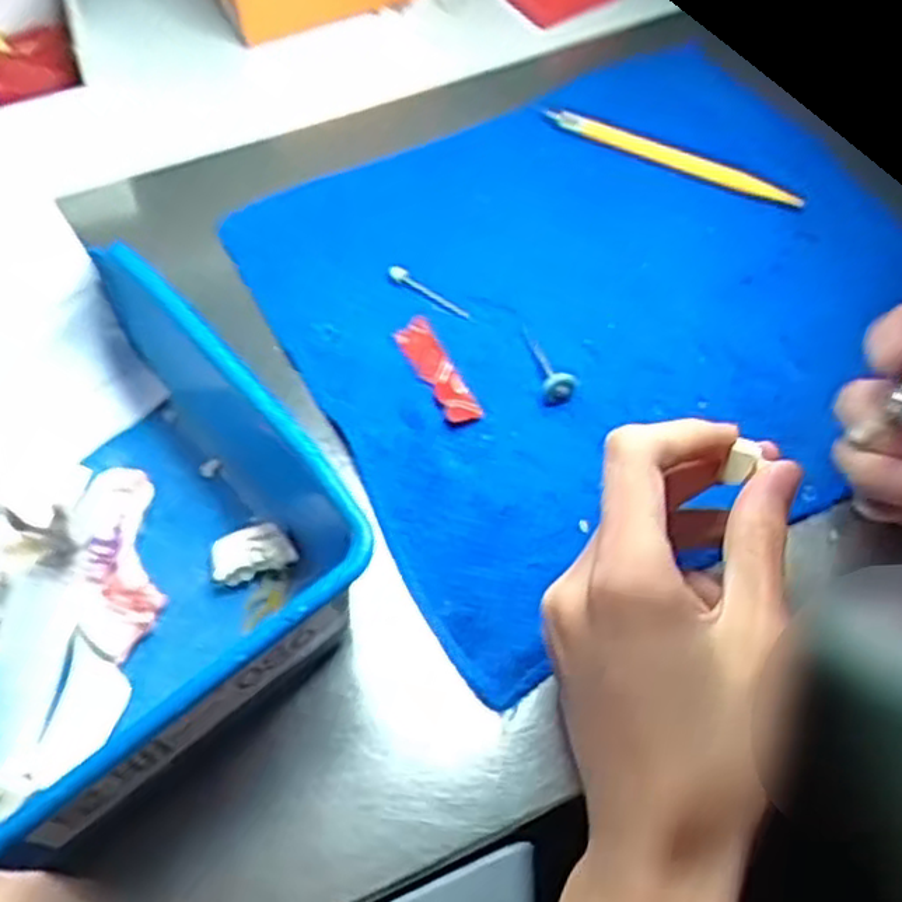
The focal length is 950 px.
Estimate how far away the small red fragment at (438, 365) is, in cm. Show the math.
Opposite edges: (407, 324), (468, 424)
Actual size across the line of sight: about 5.1 cm
Size in the image = sqrt((468 - 407)^2 + (424 - 324)^2) = 117 px
Distance = focal length * actual size / size in the image = 950 * 5.1 / 117 = 41.4 cm
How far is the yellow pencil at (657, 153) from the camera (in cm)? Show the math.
Opposite edges: (543, 114), (805, 204)
Actual size across the line of sight: about 14.3 cm
Size in the image = sqrt((805 - 543)^2 + (204 - 114)^2) = 277 px
Distance = focal length * actual size / size in the image = 950 * 14.3 / 277 = 49.0 cm
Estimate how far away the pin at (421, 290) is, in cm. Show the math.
Opposite edges: (387, 270), (469, 315)
Actual size across the line of sight: about 4.3 cm
Size in the image = sqrt((469 - 387)^2 + (315 - 270)^2) = 94 px
Distance = focal length * actual size / size in the image = 950 * 4.3 / 94 = 43.5 cm
